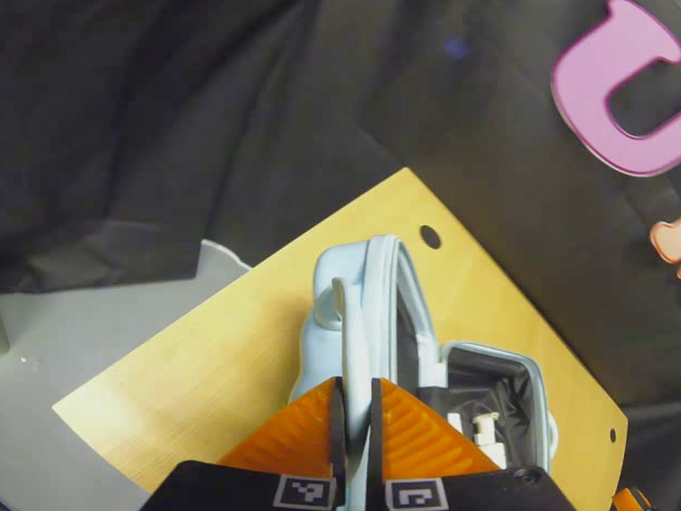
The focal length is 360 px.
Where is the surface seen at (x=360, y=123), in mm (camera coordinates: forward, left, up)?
(712, -41, 324)

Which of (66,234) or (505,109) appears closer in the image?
(505,109)

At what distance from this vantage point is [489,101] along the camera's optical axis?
546mm

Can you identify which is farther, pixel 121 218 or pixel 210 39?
pixel 121 218

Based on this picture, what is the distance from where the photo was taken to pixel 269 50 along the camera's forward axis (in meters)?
0.611

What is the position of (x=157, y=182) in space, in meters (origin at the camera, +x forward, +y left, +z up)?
(0.759, 0.449, 0.193)

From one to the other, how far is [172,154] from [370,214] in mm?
494

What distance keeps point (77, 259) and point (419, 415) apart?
0.998m

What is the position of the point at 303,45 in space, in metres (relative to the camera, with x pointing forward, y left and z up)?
(0.624, 0.088, 0.505)

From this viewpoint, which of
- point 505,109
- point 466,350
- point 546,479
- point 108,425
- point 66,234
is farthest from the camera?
point 66,234

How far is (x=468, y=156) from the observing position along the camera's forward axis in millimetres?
635

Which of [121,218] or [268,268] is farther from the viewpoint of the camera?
[121,218]

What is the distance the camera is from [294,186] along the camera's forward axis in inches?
35.22

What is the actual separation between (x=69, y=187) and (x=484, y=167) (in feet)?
2.856

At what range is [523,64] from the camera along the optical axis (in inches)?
18.47

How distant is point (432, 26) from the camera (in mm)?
508

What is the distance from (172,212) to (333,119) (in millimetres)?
515

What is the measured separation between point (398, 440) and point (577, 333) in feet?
2.751

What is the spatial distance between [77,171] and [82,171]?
0.015 m

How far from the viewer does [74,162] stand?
0.529m

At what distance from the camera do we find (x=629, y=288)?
570mm

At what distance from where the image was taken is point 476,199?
681 mm

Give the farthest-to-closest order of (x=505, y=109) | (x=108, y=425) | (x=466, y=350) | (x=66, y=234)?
(x=66, y=234), (x=505, y=109), (x=466, y=350), (x=108, y=425)
